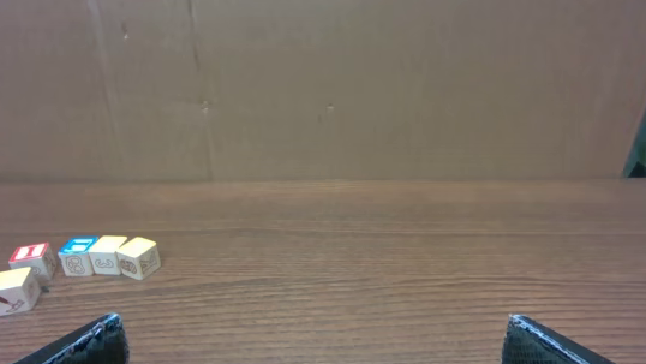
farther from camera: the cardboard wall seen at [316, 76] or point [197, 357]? cardboard wall seen at [316, 76]
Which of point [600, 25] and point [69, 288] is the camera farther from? point [600, 25]
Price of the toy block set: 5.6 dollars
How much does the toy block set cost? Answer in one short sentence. The toy block set costs 5.6 dollars.
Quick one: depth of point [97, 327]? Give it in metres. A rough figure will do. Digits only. 0.08
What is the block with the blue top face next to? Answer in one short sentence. It is next to the other small blocks, between the one with the red top and one with a pale yellow top.
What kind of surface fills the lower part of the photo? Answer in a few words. A brown wood-grain surface
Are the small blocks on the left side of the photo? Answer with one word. Yes
